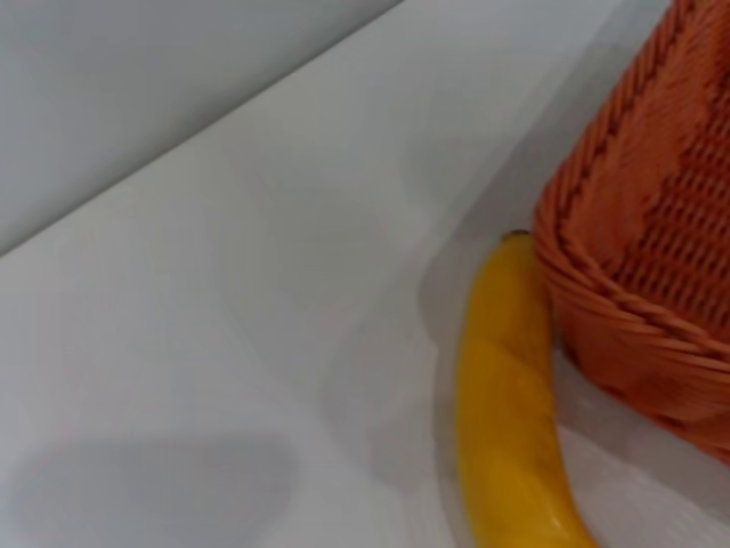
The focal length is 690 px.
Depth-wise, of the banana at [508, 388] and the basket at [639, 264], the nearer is the banana.
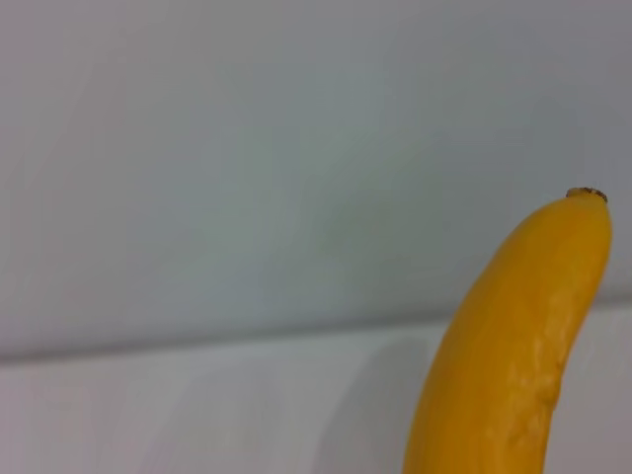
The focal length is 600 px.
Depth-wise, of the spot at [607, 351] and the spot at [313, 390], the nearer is the spot at [313, 390].
